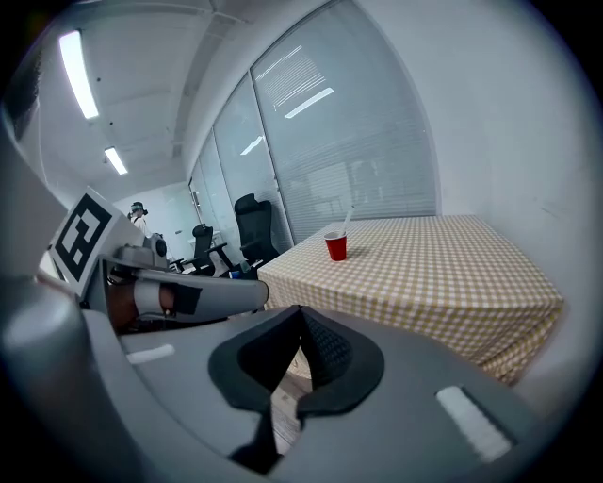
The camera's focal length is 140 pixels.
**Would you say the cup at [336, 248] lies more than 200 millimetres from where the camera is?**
yes

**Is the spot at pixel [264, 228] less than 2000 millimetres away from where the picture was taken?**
yes

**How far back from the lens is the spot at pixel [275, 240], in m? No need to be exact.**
1.46 metres

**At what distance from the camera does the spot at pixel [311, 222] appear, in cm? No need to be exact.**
110 centimetres

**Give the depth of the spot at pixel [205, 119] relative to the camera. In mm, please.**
1618 millimetres

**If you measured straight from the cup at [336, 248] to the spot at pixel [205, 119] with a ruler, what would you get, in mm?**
2807 millimetres

